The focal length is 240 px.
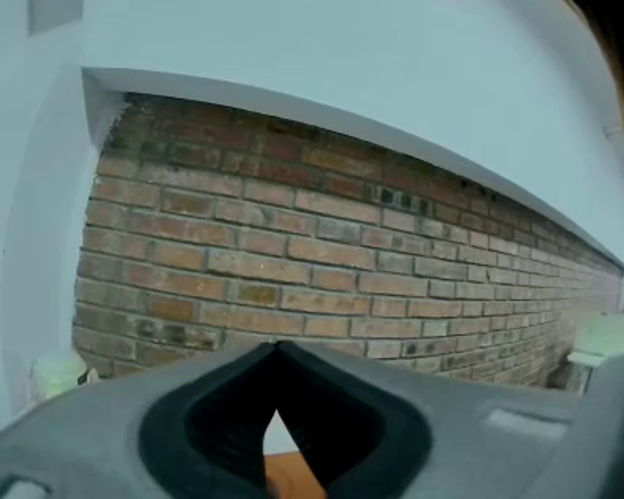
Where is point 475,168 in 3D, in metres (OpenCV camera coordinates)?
(0.477, -0.221, 0.612)

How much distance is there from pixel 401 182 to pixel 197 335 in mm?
661

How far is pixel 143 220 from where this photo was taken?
445 millimetres

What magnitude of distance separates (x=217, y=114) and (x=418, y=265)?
0.674m

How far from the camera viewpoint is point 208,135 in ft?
1.604

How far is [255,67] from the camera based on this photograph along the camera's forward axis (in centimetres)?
37.8

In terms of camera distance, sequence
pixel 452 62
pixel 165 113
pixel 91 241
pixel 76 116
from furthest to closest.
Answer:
pixel 452 62 → pixel 165 113 → pixel 91 241 → pixel 76 116

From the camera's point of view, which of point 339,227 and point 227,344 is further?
point 339,227

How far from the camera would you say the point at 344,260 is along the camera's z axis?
601mm

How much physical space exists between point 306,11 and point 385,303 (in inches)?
30.01

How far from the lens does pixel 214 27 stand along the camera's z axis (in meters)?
0.345

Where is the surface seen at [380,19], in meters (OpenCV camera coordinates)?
(0.212, -0.618, 0.488)

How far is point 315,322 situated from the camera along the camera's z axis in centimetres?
57.6

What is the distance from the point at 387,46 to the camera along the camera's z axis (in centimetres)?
48.8

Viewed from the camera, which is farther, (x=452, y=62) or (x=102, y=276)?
(x=452, y=62)

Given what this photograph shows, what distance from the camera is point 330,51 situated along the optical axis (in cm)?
43.2

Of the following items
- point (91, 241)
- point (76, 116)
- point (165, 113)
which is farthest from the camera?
point (165, 113)

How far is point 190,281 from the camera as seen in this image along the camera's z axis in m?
0.481

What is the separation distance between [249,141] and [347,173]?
0.859ft

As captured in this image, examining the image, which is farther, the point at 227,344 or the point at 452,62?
the point at 452,62

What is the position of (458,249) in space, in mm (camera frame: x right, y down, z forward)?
(478, 6, 737)

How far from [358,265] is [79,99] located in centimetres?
74.1

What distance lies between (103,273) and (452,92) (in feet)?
3.301
